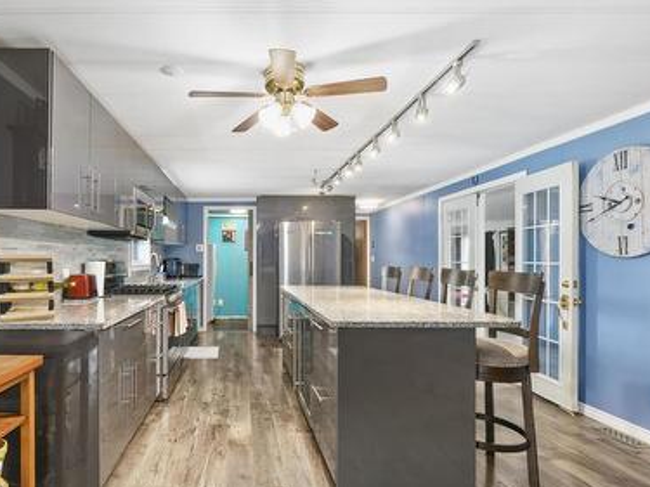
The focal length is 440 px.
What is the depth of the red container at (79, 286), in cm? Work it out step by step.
Endpoints: (63, 287), (96, 288)
Real span: about 23.9 cm
Apparent span = sqrt((96 - 63)^2 + (288 - 287)^2) = 33 px
Depth = focal length * real span / apparent span = 440 * 23.9 / 33 = 318.7 cm
